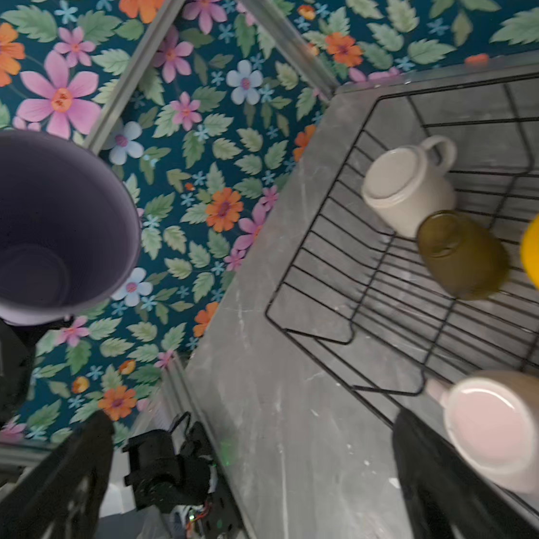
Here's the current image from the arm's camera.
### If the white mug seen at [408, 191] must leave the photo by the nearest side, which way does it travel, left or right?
Right

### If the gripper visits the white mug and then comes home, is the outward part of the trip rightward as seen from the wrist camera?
Yes

